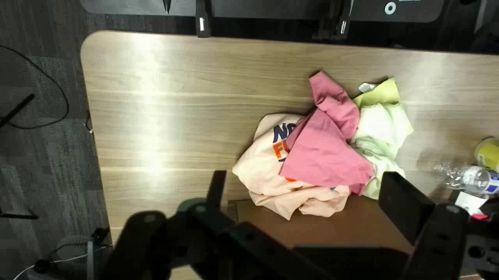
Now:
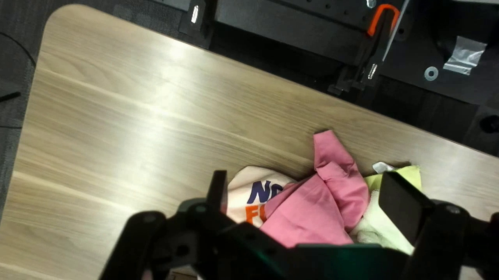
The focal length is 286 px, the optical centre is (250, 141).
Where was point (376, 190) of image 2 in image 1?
[364, 107]
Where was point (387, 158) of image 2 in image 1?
[368, 78]
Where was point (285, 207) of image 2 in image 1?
[301, 138]
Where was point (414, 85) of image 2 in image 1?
[378, 20]
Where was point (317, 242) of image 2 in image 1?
[328, 155]
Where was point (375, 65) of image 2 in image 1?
[344, 22]
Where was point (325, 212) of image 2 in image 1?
[329, 134]
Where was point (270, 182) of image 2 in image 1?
[285, 123]
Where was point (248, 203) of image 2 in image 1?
[273, 142]
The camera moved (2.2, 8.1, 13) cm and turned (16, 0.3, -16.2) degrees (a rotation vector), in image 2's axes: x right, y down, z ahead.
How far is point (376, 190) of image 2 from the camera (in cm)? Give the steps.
In image 1: (364, 107)
Lens distortion: small
Without the rotation = (364, 107) rotated by (-16, -0.3, 16.2) degrees = (358, 220)
Disparity in y = 220 − 190 = 30 px
Pixels from centre = 220 − 141 = 79 px
Depth = (focal length × move down − pixels from centre × move ahead) ÷ disparity = (286 × 8.1 − 79 × 13) ÷ 30 = (2316.6 − 1027) ÷ 30 = 1289.6 ÷ 30 = 43.0 cm
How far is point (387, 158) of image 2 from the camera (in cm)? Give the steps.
In image 1: (368, 78)
Lens distortion: small
Without the rotation = (368, 78) rotated by (-16, -0.3, 16.2) degrees = (367, 193)
Disparity in y = 193 − 158 = 35 px
Pixels from centre = 193 − 141 = 52 px
Depth = (focal length × move down − pixels from centre × move ahead) ÷ disparity = (286 × 8.1 − 52 × 13) ÷ 35 = (2316.6 − 676) ÷ 35 = 1640.6 ÷ 35 = 46.9 cm
